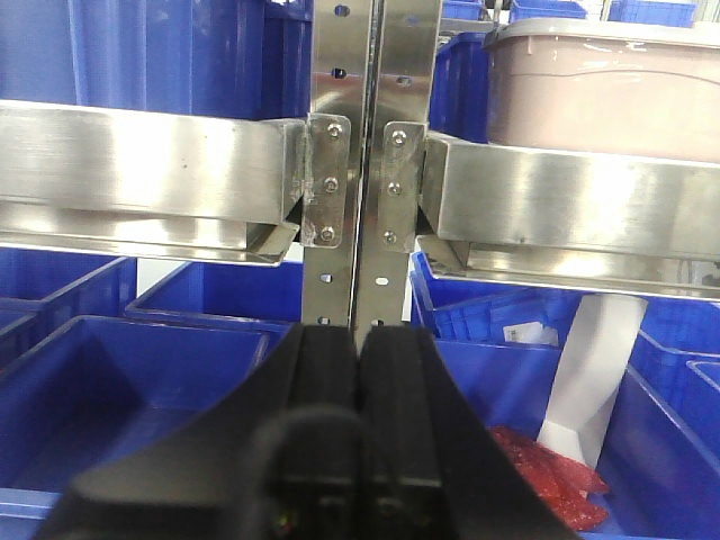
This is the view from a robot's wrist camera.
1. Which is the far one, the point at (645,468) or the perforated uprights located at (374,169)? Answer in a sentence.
The point at (645,468) is the farther one.
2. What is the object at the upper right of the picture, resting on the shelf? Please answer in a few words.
A pinkish plastic tub with a lid
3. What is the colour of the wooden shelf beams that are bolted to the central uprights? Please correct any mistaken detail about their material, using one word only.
Metal
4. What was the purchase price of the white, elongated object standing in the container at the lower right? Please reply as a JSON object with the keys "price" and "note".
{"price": null, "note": "The price cannot be determined from the photograph."}
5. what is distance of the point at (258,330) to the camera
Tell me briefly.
892 mm, roughly.
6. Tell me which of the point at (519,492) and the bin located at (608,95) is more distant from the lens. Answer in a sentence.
The more distant is the bin located at (608,95).
